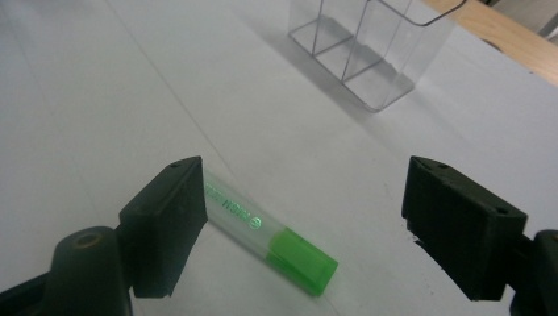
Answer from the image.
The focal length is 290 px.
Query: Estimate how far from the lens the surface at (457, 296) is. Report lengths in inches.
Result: Close to 7.1 in.
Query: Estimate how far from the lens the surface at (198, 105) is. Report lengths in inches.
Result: Close to 9.6 in.
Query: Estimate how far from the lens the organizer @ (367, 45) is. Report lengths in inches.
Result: Close to 8.3 in.
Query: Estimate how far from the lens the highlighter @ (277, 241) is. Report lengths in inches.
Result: Close to 7.0 in.
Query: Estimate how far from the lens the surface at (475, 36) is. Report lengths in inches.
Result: Close to 12.1 in.
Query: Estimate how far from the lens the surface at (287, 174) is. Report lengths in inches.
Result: Close to 8.5 in.
